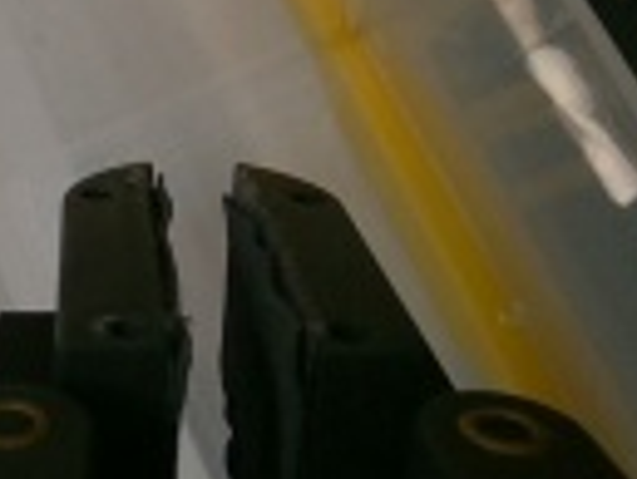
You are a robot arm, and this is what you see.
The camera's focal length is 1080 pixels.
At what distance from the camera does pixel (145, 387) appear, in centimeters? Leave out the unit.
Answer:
7.4
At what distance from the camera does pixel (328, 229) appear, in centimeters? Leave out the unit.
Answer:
9.4
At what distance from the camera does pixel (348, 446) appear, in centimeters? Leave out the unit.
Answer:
7.4
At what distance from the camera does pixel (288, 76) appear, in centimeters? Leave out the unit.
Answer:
21.4
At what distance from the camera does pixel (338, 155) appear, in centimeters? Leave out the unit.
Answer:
20.9
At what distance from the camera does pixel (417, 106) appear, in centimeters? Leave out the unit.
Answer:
18.7
